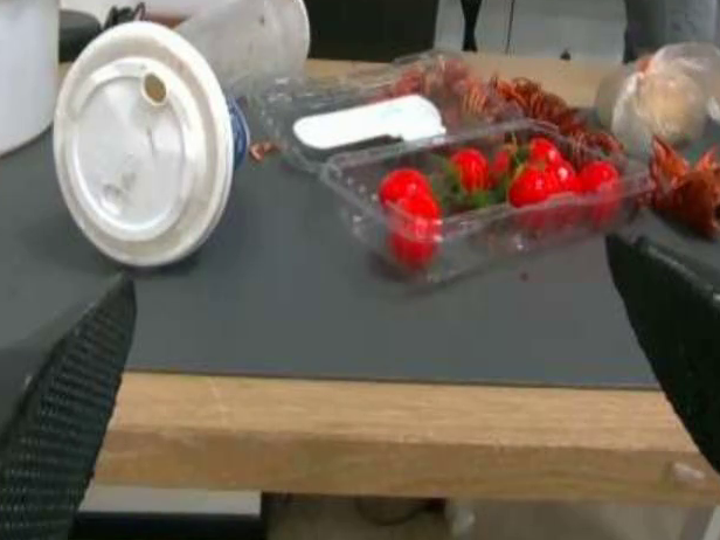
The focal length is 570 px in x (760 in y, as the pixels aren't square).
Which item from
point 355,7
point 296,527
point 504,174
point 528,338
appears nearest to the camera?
point 528,338

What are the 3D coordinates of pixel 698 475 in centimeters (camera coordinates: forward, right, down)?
(22.7, 12.6, 5.7)

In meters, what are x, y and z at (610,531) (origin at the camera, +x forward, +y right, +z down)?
(1.262, 0.520, 0.409)

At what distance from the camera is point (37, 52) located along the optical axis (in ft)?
1.223

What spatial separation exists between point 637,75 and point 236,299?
430mm

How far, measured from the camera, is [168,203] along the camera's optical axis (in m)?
0.262

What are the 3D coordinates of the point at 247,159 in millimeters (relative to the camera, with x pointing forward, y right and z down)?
(404, -82, -59)

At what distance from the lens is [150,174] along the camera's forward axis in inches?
10.20

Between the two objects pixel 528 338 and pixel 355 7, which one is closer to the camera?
pixel 528 338

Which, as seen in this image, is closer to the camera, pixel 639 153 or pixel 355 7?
pixel 639 153

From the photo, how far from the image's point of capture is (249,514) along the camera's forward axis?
1.104 metres

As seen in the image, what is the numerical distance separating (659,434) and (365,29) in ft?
1.816

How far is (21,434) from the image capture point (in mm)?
76

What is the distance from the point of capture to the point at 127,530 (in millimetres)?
1081

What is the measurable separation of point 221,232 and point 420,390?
143 millimetres

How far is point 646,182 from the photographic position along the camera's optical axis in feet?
1.209

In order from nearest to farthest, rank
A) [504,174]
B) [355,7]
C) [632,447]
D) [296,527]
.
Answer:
[632,447] < [504,174] < [355,7] < [296,527]

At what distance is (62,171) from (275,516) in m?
0.999

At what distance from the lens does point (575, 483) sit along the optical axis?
0.223 m

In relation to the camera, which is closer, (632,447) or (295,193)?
(632,447)

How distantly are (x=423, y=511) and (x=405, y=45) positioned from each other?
2.591 ft

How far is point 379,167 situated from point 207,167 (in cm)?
12.4

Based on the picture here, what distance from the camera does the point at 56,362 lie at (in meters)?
0.087
